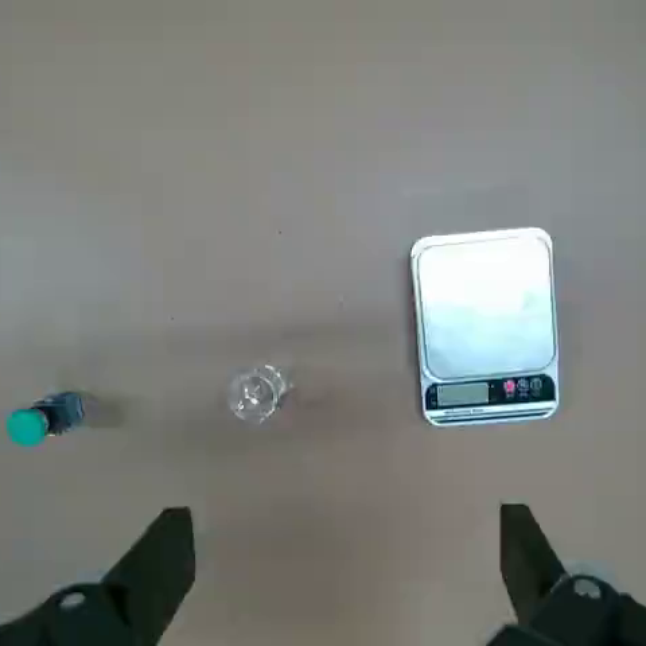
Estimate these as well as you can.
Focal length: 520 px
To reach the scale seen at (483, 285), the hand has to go right.
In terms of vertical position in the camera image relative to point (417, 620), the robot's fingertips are further up.
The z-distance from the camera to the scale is 53 cm.
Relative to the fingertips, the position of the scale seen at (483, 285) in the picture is higher.
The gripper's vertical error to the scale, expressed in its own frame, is 5 cm up.
